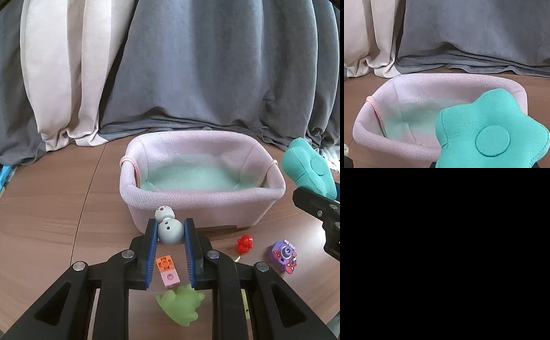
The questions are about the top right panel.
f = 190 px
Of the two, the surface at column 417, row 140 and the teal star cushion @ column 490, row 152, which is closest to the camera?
The teal star cushion @ column 490, row 152
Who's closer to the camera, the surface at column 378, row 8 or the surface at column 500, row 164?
The surface at column 500, row 164
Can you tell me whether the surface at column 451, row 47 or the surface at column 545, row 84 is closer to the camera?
The surface at column 545, row 84
